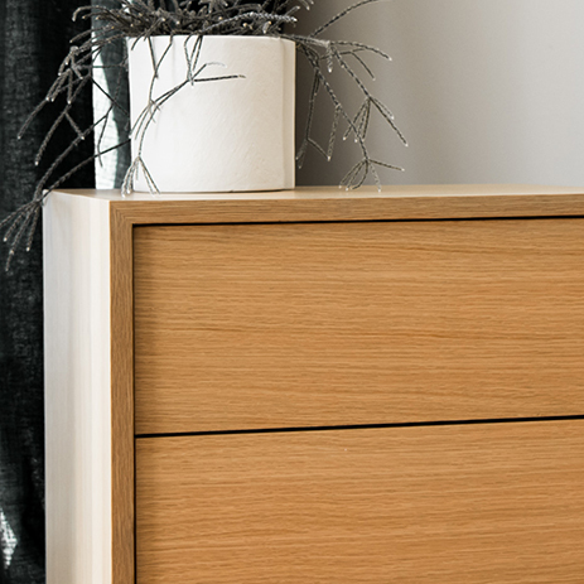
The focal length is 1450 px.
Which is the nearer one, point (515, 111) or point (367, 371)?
point (367, 371)

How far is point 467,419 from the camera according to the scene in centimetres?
120

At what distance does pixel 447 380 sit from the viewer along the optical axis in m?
1.20

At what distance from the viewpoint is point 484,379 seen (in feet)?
3.95

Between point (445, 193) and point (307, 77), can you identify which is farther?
point (307, 77)

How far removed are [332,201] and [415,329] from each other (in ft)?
0.42

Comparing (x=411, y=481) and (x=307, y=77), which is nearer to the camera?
(x=411, y=481)

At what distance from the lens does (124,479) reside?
114 cm

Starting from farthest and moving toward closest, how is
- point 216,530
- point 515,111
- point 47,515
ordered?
point 515,111 > point 47,515 > point 216,530

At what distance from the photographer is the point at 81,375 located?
48.6 inches

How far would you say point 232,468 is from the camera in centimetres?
116

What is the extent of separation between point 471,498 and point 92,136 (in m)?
0.73

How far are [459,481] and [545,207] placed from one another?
0.78 feet

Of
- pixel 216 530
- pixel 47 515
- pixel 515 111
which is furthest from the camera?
pixel 515 111

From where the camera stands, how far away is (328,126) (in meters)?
2.00

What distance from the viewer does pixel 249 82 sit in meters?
1.29

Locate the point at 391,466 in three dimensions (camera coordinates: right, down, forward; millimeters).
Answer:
(82, 143, 1190)

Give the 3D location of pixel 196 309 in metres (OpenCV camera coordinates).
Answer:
(-0.08, 0.01, 1.15)

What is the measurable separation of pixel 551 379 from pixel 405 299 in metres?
0.15

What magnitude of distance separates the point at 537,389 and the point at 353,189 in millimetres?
262

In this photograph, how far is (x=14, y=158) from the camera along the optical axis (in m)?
1.60

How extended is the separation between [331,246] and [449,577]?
29 centimetres

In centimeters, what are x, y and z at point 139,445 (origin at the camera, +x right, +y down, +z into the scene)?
(-12, 12, 115)
